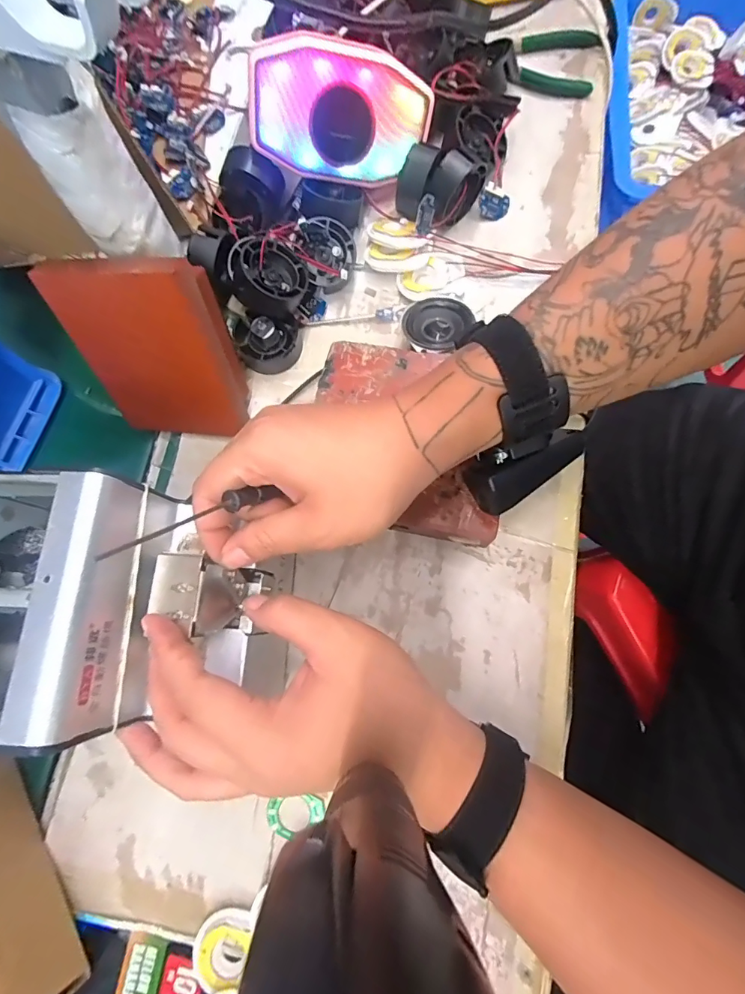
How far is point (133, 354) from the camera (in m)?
0.308
